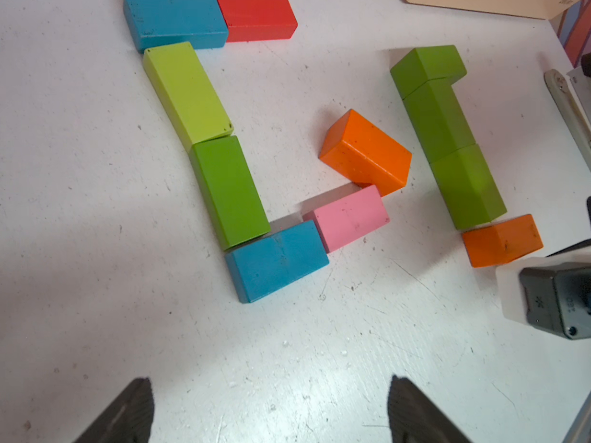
Looking through the gripper camera, what's the vertical distance between the gripper's aim line and the slanted orange block at (367, 151)?
[A] down 1 inch [B] up 1 inch

B

Across and up/down, how far is the dark green block at (229, 191) from where the TCP is pointing?
[A] right 1 inch / up 1 inch [B] left 1 inch / up 1 inch

B

In the gripper's frame, what is the left/right and up/down move toward the red block at (254, 14)?
[A] left 0 inches / up 4 inches [B] left 0 inches / down 4 inches

A

The light green block at (187, 96): does the gripper go up or down in its camera picture to point straight at it?
[A] up [B] down

A

remaining end effector advance to the pink block at (349, 216)?
[A] 11 inches [B] 43 inches [C] 5 inches [D] 21 inches

C

Does the extended centerline of the gripper come within 1 inch of the pink block at (349, 216)?
[A] Yes [B] No

B

What is the separation between the fingertips and the orange end block at (501, 241)?
[A] 2 inches [B] 10 inches [C] 1 inch [D] 5 inches

B

